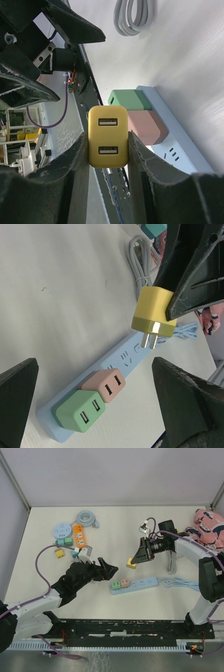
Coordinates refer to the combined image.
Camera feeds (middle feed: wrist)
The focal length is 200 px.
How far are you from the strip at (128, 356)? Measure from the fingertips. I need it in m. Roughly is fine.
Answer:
It's 0.18 m.
